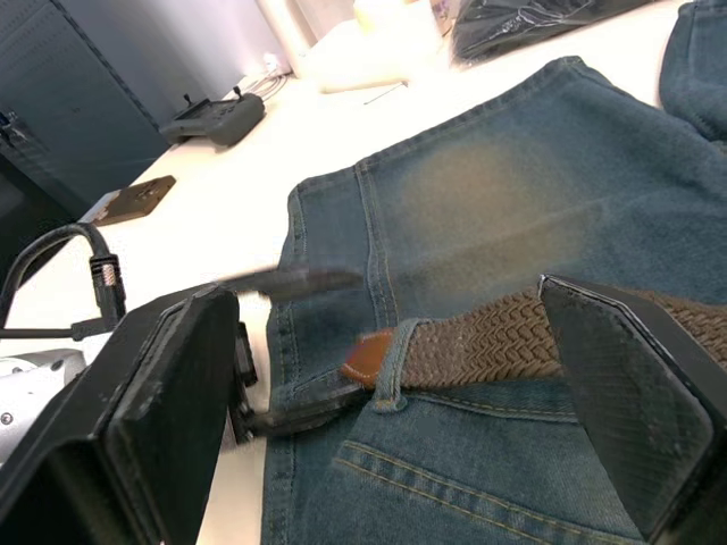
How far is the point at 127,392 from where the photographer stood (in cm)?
5.9

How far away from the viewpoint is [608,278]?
0.739 ft

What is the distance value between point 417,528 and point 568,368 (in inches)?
4.96

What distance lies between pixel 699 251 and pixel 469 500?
0.539 ft

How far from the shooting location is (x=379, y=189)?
0.39 metres

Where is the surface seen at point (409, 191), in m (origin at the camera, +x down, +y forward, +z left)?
(-0.063, 0.371, -0.041)

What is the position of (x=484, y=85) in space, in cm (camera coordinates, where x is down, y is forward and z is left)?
(-18.4, 44.8, -12.6)

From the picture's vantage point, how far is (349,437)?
0.22 meters

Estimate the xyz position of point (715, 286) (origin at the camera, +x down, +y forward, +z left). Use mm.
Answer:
(9, 198, -162)

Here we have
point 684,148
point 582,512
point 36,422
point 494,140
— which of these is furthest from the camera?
point 494,140

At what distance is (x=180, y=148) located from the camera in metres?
0.77

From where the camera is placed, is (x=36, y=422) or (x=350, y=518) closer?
(x=36, y=422)

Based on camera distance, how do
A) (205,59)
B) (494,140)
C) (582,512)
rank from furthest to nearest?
(205,59)
(494,140)
(582,512)

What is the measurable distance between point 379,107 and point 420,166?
0.560 ft

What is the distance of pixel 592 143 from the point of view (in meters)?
0.31

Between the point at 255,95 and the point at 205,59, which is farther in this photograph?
the point at 205,59

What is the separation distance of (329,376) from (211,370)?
18.8cm

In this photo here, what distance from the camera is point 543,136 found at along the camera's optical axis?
0.34 meters

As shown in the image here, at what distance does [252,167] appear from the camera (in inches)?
22.07

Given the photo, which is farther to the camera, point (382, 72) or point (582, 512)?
point (382, 72)

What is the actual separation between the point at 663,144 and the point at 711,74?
0.08 m

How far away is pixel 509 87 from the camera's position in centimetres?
42.3

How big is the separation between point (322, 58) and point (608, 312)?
0.60 m
